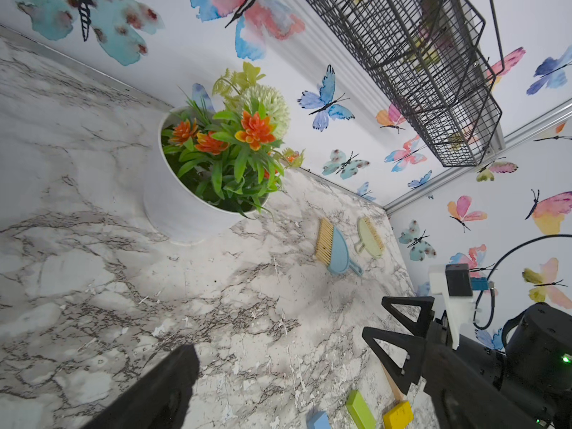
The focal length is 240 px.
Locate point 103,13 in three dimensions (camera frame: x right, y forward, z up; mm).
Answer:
(-222, 325, 231)

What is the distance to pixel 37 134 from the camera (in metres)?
0.278

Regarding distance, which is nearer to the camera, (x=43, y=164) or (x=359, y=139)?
(x=43, y=164)

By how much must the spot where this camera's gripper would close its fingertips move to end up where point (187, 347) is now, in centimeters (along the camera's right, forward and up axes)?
(-4.7, 0.1, 0.5)

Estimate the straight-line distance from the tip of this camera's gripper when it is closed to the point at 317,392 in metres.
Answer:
0.334

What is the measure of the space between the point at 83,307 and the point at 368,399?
44.8 centimetres

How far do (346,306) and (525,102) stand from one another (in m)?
0.677

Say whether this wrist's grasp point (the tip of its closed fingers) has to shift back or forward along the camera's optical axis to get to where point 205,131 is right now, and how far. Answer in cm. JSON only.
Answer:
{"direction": "forward", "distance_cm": 13.6}

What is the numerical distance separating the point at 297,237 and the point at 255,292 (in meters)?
0.152

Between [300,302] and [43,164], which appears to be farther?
[300,302]

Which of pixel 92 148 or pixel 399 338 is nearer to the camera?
pixel 399 338

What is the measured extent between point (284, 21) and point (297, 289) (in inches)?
15.48

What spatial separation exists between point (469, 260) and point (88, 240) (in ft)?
3.020

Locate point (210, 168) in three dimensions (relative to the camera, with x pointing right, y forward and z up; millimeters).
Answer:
(-70, 236, 40)

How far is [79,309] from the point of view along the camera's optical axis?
23.8cm

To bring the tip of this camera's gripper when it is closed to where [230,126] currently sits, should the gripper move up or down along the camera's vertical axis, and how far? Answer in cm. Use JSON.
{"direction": "up", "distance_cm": 11.9}

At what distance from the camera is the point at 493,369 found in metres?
0.239

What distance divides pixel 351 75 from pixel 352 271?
1.291ft

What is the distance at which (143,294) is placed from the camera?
0.274 m

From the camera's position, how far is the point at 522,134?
2.132ft

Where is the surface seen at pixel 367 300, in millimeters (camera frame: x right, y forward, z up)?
(196, 552, -192)

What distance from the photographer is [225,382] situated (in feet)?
0.936

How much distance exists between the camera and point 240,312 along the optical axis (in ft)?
1.098

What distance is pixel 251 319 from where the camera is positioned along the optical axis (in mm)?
339

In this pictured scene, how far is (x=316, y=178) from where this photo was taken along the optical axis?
62.9cm

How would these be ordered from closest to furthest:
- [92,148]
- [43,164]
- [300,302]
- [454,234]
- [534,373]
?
[534,373], [43,164], [92,148], [300,302], [454,234]

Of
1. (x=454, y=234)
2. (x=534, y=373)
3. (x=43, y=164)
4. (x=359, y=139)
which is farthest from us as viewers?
(x=454, y=234)
